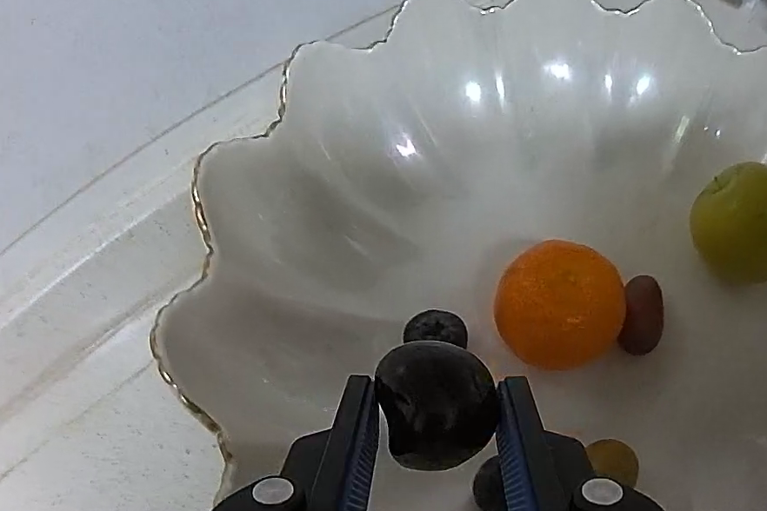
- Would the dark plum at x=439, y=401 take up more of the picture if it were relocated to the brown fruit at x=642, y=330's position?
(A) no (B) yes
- A
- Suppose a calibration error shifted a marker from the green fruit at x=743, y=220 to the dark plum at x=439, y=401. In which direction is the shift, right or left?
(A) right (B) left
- B
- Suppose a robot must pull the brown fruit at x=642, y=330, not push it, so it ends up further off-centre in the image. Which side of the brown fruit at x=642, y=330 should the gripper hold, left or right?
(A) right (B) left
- A
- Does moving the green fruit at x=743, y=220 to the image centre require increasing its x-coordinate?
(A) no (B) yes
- A
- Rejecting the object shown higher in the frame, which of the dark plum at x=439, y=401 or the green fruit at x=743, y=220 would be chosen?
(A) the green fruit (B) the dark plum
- B
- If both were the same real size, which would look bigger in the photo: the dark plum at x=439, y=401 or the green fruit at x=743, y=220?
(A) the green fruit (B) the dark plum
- B
